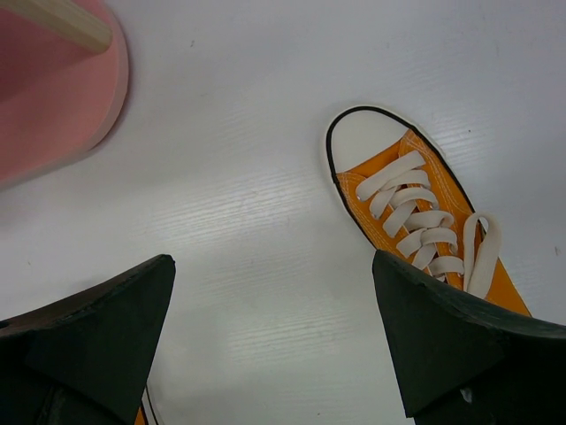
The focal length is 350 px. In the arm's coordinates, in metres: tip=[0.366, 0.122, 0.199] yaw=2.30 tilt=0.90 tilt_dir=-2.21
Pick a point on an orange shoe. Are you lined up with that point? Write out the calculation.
Orange shoe: at (400, 190)
Where the gripper would land if it went straight down: (325, 236)
Error right in the picture ≈ 0.061 m
Error up in the picture ≈ 0.037 m
Picture right, in the arm's axes = (cos(yaw), sin(yaw)) = (cos(2.30), sin(2.30)) = (-0.666, 0.746)
Picture up, in the arm's axes = (-sin(yaw), cos(yaw)) = (-0.746, -0.666)
Move = error right × picture right + error up × picture up = 0.061 × (-0.666, 0.746) + 0.037 × (-0.746, -0.666) = (-0.068, 0.021) m
Target = tip + move = (0.366, 0.122) + (-0.068, 0.021) = (0.298, 0.143) m
Distance to move = √((-0.068)² + 0.021²) = 0.071 m
Lined up (within 0.02 m)? 0.071 ≥ 0.02, so no
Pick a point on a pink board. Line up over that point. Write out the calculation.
Pink board: at (62, 92)
Where the gripper would land if it went straight down: (325, 236)
Error right in the picture ≈ -0.248 m
Error up in the picture ≈ 0.141 m
Picture right, in the arm's axes = (cos(yaw), sin(yaw)) = (cos(2.30), sin(2.30)) = (-0.666, 0.746)
Picture up, in the arm's axes = (-sin(yaw), cos(yaw)) = (-0.746, -0.666)
Move = error right × picture right + error up × picture up = -0.248 × (-0.666, 0.746) + 0.141 × (-0.746, -0.666) = (0.060, -0.279) m
Target = tip + move = (0.366, 0.122) + (0.060, -0.279) = (0.426, -0.157) m
Distance to move = √(0.060² + (-0.279)²) = 0.285 m
Already lined up (within 0.02 m)? 0.285 ≥ 0.02, so no
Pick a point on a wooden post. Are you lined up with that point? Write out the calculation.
Wooden post: at (62, 17)
Where the gripper would land if it went straight down: (325, 236)
Error right in the picture ≈ -0.189 m
Error up in the picture ≈ 0.174 m
Picture right, in the arm's axes = (cos(yaw), sin(yaw)) = (cos(2.30), sin(2.30)) = (-0.666, 0.746)
Picture up, in the arm's axes = (-sin(yaw), cos(yaw)) = (-0.746, -0.666)
Move = error right × picture right + error up × picture up = -0.189 × (-0.666, 0.746) + 0.174 × (-0.746, -0.666) = (-0.004, -0.257) m
Target = tip + move = (0.366, 0.122) + (-0.004, -0.257) = (0.362, -0.135) m
Distance to move = √((-0.004)² + (-0.257)²) = 0.257 m
Lined up (within 0.02 m)? 0.257 ≥ 0.02, so no
